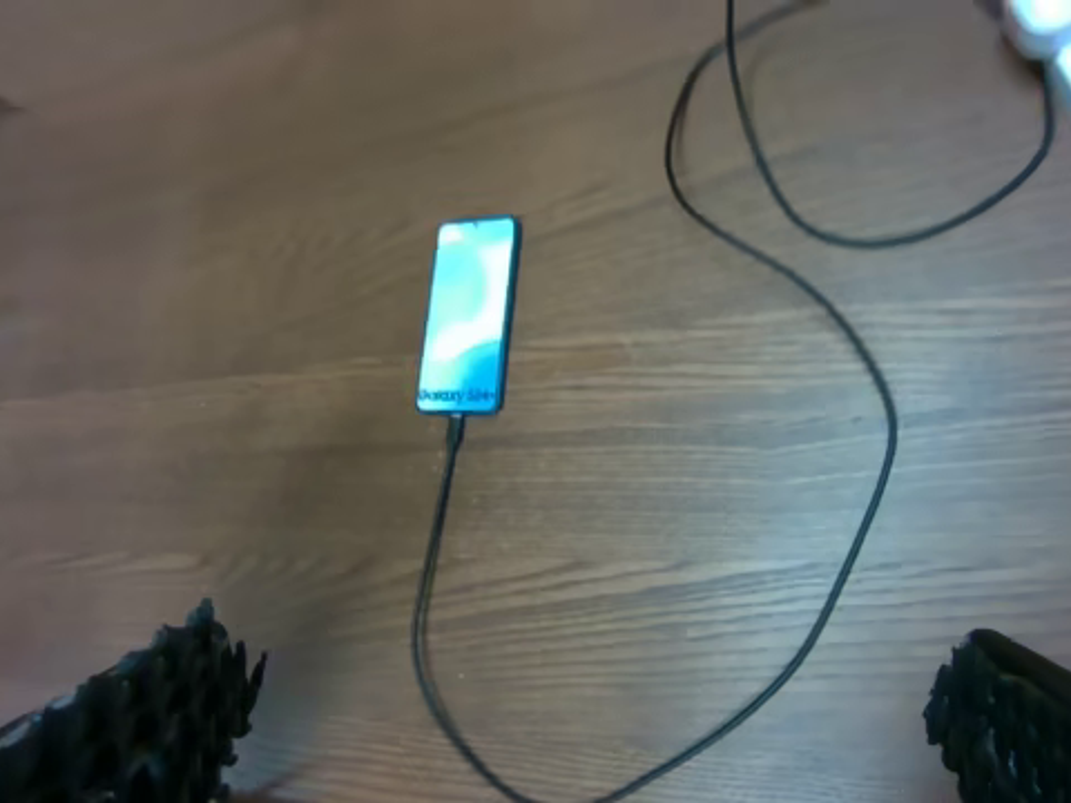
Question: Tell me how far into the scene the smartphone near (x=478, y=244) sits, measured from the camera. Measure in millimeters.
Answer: 580mm

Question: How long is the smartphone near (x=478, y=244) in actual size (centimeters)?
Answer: 15.7cm

